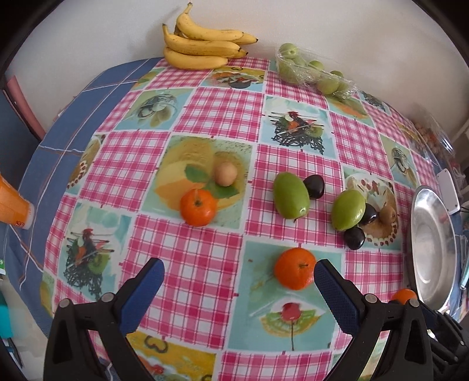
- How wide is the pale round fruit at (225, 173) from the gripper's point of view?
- ~1.0in.
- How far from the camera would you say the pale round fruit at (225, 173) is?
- ~7.2in.
